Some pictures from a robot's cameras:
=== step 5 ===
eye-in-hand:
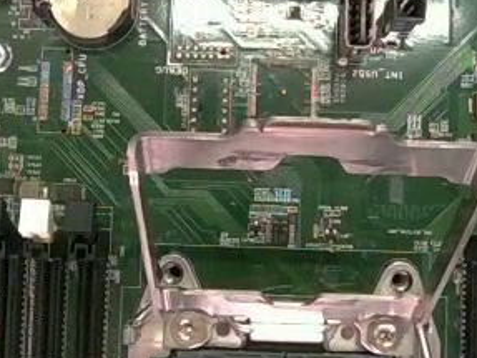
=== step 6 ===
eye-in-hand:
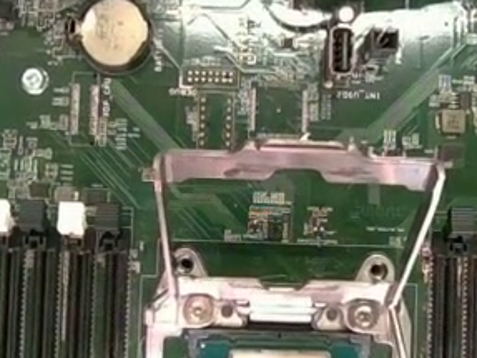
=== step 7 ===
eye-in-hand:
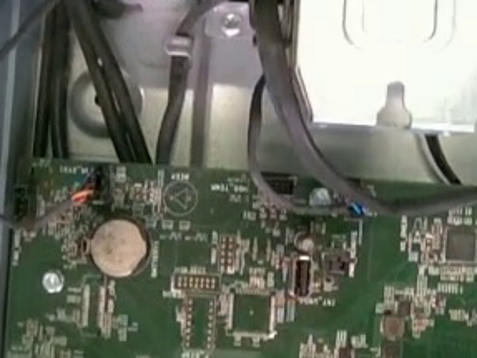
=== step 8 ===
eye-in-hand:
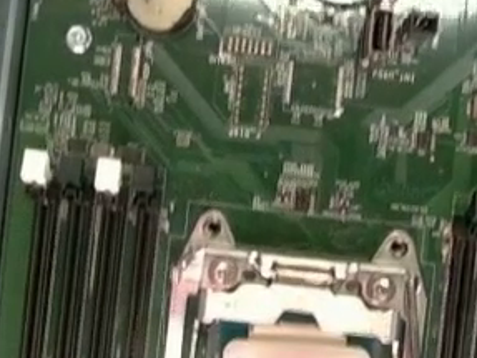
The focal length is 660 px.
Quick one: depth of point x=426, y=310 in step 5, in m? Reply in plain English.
The camera is 0.161 metres from point x=426, y=310 in step 5.
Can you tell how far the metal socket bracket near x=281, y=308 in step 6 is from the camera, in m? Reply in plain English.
0.185 metres or so.
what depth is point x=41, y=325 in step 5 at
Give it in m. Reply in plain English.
About 0.159 metres.
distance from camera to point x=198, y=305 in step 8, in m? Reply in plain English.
Roughly 0.193 metres from the viewpoint.
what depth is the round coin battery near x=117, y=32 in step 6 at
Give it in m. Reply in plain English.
It's 0.191 metres away.
